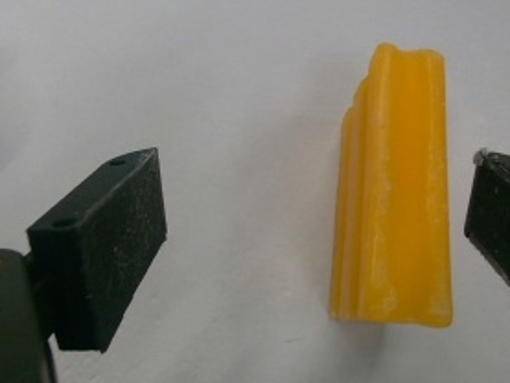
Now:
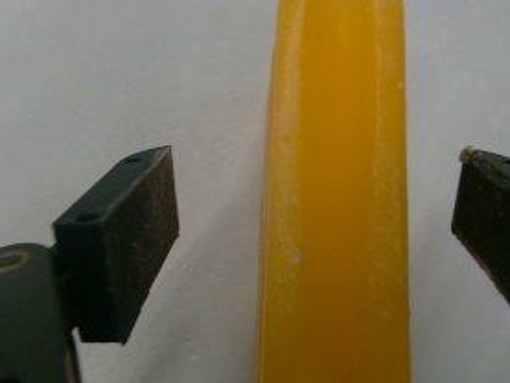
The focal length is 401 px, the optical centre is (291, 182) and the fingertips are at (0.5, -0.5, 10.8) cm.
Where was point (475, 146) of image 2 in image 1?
[490, 149]
